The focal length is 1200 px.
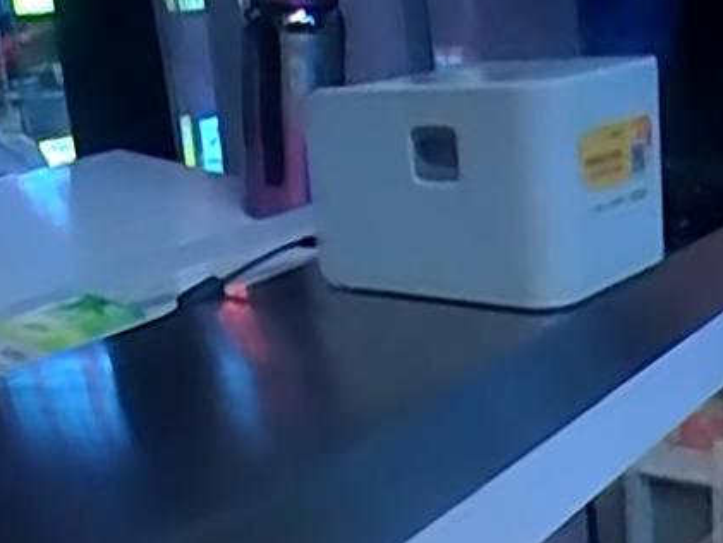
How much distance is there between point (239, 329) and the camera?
0.62 m

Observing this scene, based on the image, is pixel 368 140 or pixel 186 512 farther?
pixel 186 512

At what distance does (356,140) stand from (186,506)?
0.698ft

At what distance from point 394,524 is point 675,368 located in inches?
8.76

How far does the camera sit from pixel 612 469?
0.49 m

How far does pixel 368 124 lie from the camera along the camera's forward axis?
57.2 cm

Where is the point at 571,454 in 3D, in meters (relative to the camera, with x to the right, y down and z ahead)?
(0.084, 0.073, 0.479)

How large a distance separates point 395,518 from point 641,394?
0.576 feet

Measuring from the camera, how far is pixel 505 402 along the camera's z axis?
1.539 ft

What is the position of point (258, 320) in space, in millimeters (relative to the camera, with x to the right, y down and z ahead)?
(-54, 26, 631)

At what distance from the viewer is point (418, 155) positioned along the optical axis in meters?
0.55

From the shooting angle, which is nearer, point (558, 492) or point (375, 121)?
point (558, 492)

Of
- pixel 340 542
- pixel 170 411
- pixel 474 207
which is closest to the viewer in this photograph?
pixel 340 542

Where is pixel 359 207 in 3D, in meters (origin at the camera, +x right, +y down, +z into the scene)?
(-0.001, -0.031, 0.586)

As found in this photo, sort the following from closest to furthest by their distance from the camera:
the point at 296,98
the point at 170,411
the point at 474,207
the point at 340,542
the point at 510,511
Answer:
the point at 340,542
the point at 510,511
the point at 474,207
the point at 170,411
the point at 296,98

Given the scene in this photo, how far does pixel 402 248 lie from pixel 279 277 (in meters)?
0.10

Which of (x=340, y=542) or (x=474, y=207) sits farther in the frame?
(x=474, y=207)

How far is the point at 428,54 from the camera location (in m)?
1.79

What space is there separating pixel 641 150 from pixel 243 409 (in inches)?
9.60

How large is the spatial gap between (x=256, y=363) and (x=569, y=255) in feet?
0.60

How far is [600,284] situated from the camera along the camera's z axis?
55.7cm

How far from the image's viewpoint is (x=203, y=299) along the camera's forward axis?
0.62m

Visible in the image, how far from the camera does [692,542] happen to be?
5.151 feet
